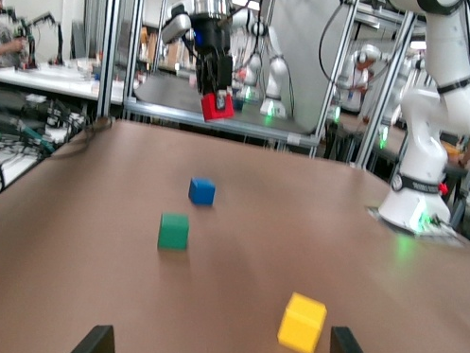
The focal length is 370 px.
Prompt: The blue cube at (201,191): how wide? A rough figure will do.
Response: 7cm.

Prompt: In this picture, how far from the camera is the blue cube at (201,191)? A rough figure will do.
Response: 89cm.

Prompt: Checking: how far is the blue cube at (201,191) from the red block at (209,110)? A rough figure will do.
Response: 24cm.

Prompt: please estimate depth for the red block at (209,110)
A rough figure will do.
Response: 71cm.

